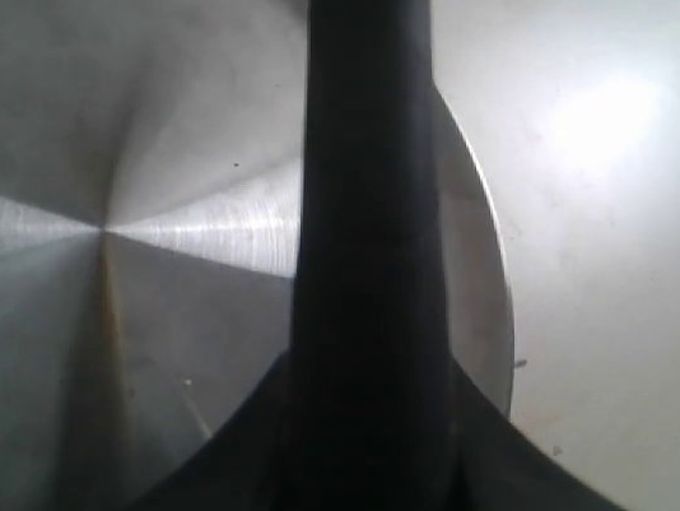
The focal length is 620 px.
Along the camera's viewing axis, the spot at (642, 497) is 24.2 cm out.
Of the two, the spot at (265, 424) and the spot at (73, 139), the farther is the spot at (73, 139).
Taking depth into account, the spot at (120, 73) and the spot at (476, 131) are 14.5 cm apart.
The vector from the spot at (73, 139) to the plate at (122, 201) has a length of 2.2 cm.
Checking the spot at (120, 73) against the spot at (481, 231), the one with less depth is the spot at (120, 73).
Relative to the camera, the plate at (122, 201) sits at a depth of 17.8 cm.
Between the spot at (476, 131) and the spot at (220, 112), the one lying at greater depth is the spot at (476, 131).
